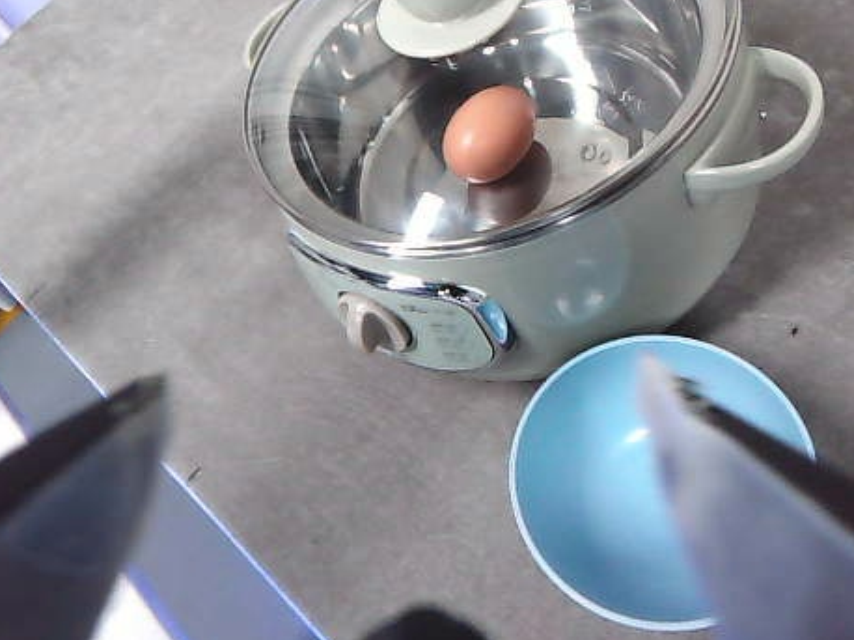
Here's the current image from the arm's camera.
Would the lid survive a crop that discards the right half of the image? no
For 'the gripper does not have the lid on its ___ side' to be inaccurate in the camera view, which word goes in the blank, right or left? right
